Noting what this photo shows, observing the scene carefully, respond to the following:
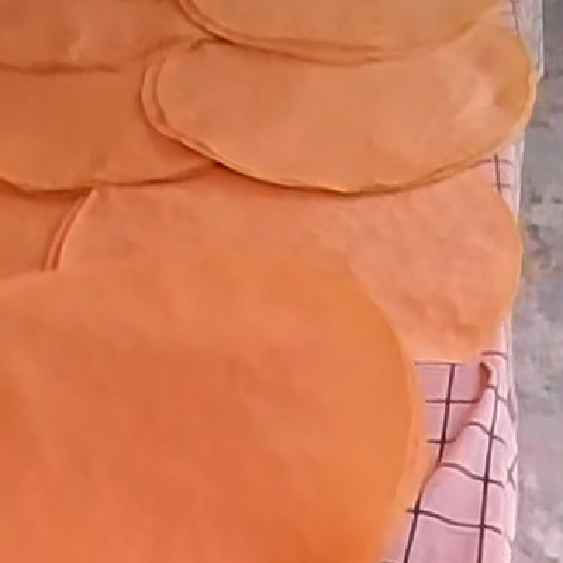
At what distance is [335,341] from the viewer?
646 mm

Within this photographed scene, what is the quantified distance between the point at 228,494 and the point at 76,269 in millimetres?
243

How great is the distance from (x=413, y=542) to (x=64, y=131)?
0.55m

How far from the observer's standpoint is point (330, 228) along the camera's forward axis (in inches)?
32.28

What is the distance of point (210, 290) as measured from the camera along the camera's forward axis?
69.9cm

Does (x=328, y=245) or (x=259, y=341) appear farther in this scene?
(x=328, y=245)

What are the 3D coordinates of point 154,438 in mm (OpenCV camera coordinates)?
(-79, 97, 629)

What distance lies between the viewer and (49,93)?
957 millimetres

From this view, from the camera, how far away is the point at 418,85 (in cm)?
98.8

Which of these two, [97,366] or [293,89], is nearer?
[97,366]

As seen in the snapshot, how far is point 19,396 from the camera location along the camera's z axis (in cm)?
65.0

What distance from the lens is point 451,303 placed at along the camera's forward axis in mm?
762

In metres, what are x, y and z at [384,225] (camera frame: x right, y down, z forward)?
(0.082, -0.044, 0.818)

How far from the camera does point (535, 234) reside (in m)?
1.92

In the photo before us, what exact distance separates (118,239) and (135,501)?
268 mm

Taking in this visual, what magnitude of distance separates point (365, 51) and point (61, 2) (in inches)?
14.46

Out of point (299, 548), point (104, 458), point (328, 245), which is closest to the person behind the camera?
point (299, 548)

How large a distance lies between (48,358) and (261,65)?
1.572ft

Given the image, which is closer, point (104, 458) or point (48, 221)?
point (104, 458)

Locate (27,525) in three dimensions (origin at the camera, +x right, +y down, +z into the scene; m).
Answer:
(-0.150, 0.144, 0.598)

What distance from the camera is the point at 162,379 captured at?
651 millimetres

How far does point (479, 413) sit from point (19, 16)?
69.2 cm

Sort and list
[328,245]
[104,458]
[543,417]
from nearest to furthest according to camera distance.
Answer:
[104,458] < [328,245] < [543,417]
